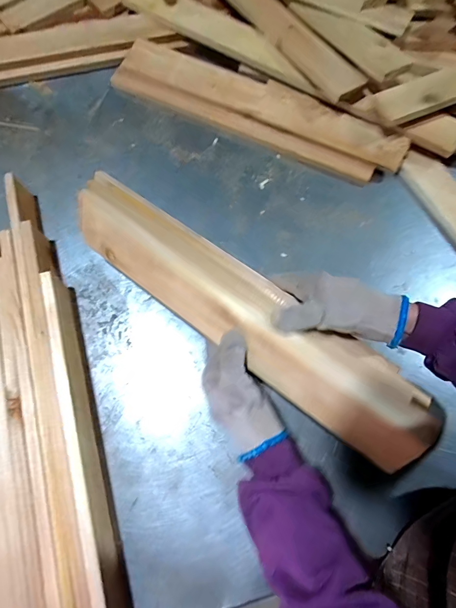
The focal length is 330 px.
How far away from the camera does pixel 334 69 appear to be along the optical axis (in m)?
0.554

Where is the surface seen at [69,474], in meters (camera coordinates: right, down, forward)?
(-0.182, 0.196, 0.383)

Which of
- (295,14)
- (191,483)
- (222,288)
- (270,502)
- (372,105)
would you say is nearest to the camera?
(270,502)

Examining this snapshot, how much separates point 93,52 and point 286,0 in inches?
14.57

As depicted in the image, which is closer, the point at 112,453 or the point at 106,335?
the point at 112,453

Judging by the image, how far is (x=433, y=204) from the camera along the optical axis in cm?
55.6

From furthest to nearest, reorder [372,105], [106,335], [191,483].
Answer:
[372,105] > [106,335] > [191,483]

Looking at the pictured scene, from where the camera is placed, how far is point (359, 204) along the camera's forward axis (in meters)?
0.564

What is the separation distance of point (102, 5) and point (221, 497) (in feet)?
2.922

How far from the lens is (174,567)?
16.24 inches

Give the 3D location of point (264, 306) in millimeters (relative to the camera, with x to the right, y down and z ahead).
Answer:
(42, 3, 385)

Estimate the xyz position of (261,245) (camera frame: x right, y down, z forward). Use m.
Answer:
(0.054, -0.095, 0.540)

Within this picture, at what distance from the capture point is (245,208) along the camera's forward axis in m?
0.559

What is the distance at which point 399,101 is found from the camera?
0.512 meters

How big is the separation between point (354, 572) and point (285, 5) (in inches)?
33.15

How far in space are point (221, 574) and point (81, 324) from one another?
380 millimetres

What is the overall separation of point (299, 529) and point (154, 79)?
2.295ft

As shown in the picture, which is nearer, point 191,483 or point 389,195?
point 191,483

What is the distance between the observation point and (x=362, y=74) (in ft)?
1.769

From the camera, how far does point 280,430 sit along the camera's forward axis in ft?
1.201

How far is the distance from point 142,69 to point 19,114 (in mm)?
241

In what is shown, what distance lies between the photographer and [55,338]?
0.437 meters

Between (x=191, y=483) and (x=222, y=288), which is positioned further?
(x=191, y=483)
